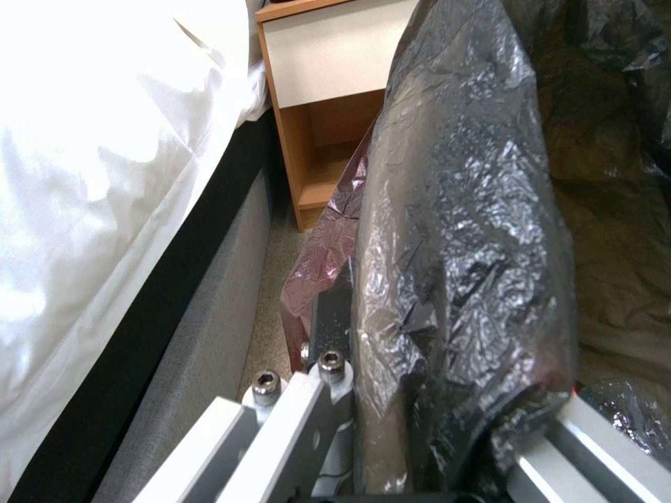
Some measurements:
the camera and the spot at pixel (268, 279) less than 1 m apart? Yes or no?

Yes.

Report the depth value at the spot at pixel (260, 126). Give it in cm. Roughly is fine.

79 cm.

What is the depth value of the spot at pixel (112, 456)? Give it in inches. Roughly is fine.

15 in.

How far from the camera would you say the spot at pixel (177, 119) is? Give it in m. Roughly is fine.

0.42 m.

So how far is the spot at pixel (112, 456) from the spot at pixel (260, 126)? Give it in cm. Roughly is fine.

57 cm.

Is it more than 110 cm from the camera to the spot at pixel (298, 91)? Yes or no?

No.

